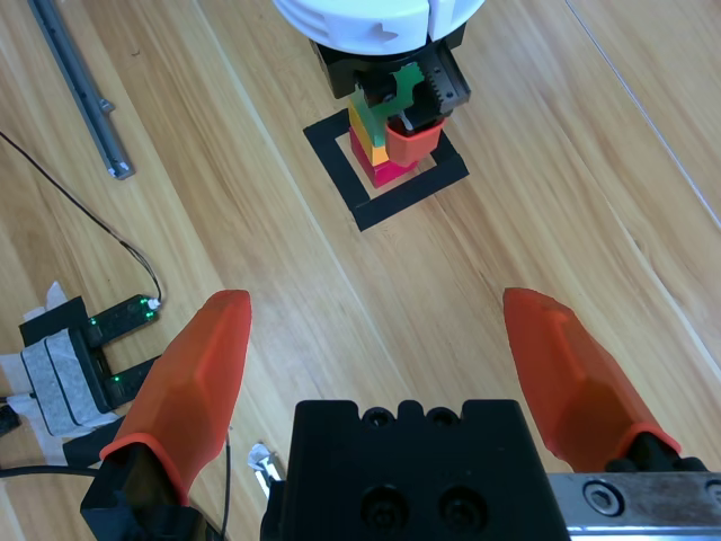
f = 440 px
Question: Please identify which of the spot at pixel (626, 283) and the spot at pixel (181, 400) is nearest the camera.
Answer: spot at pixel (181, 400)

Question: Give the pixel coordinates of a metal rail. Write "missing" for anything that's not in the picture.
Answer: (78, 85)

